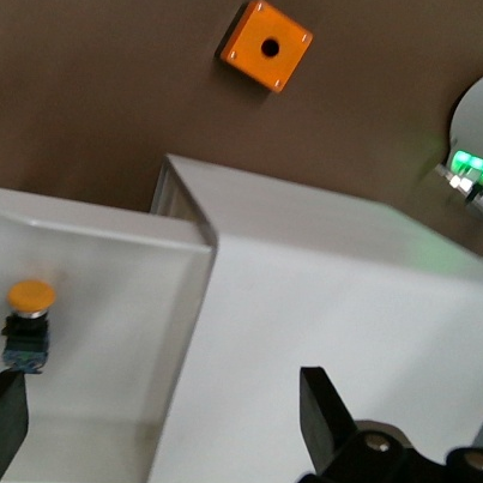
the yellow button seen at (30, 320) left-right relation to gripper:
left
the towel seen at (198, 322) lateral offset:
not in the image
